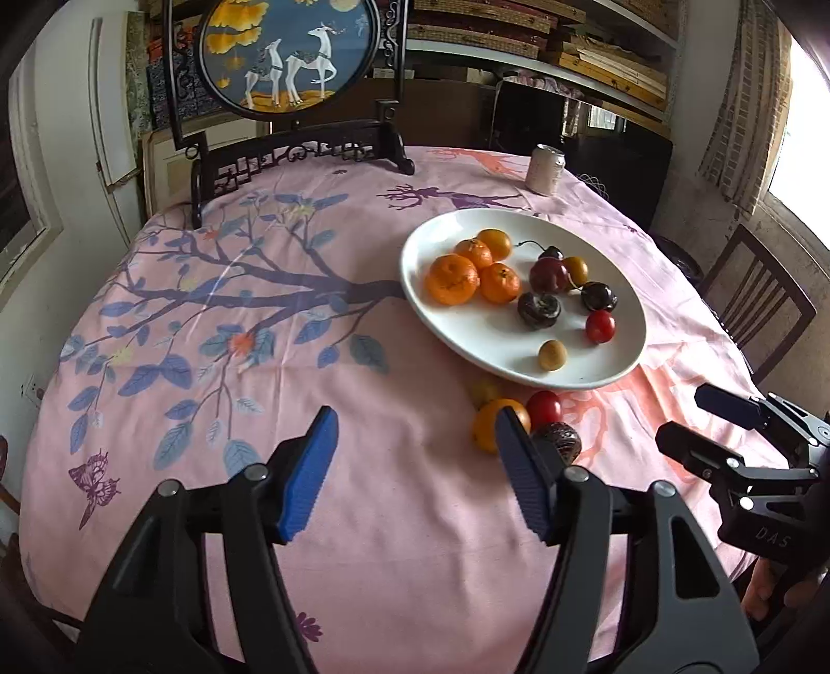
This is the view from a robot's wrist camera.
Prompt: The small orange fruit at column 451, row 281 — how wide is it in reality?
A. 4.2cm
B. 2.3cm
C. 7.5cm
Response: A.

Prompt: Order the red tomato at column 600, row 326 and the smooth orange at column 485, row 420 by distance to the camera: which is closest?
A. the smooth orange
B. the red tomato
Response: A.

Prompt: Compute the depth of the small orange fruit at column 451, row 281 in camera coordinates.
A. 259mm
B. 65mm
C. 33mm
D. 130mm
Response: A.

